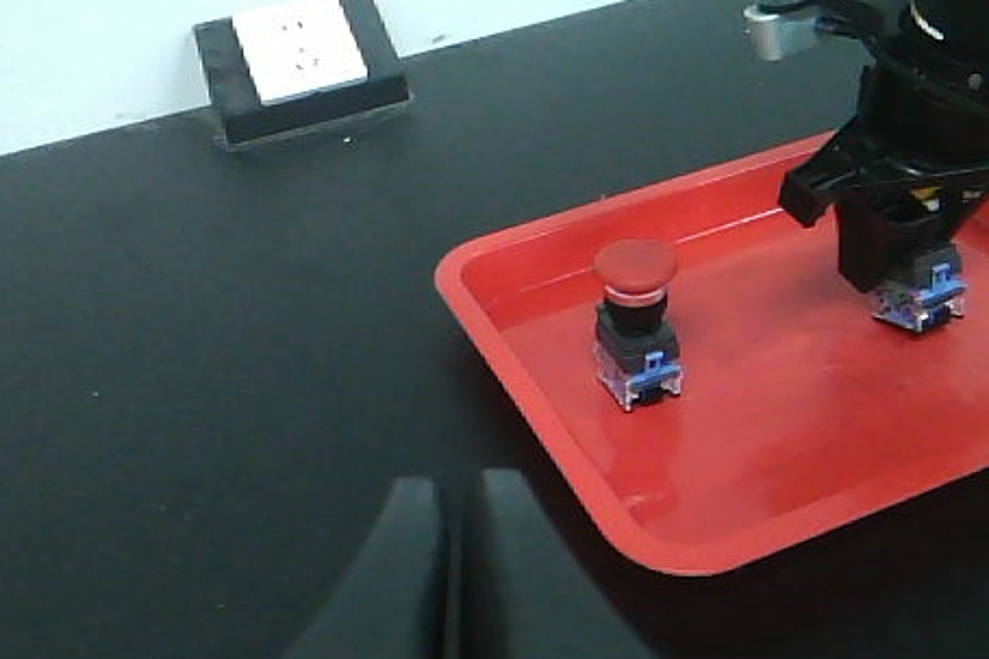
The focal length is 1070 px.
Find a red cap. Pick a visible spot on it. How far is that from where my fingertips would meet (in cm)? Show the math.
Where the fingertips would meet: pixel (461, 547), depth: about 12.0 cm
Red cap: pixel (637, 270), depth: about 47.9 cm
Forward = object depth - fingertip depth = 47.9 - 12.0 = 35.9 cm
Right of the fingertips: about 8.0 cm
Down from the fingertips: about -3.4 cm
Total distance = sqrt(forward^2 + right^2 + down^2) = sqrt(35.9^2 + 8.0^2 + (-3.4)^2) = 36.9 cm
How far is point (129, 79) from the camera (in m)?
0.861
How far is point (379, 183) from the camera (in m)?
0.745
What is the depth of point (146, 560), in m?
0.476
